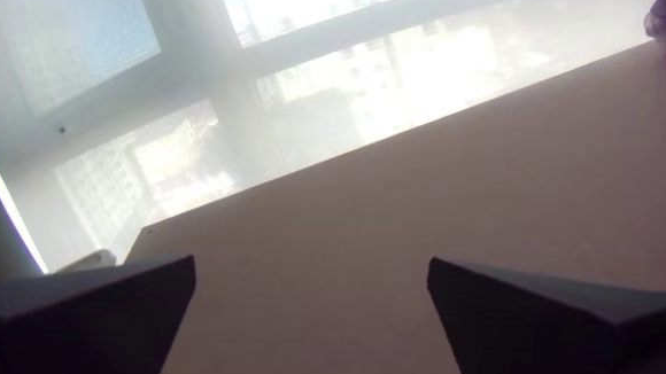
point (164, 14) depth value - 59.2 cm
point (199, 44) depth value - 62.6 cm
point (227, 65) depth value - 65.0 cm
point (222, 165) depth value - 70.9 cm
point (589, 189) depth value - 28.1 cm
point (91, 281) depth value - 6.4 cm
